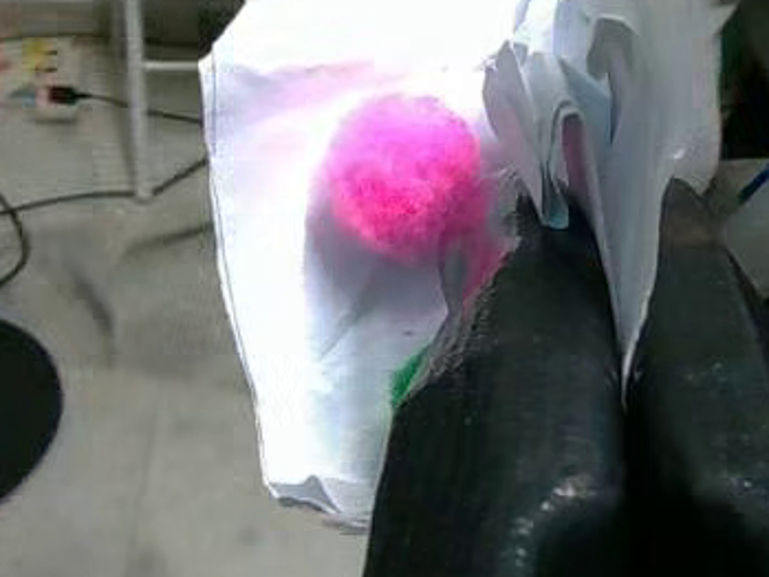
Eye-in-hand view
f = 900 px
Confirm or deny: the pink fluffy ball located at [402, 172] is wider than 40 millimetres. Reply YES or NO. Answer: NO
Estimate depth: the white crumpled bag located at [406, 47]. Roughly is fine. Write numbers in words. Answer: one hundred twenty-two millimetres
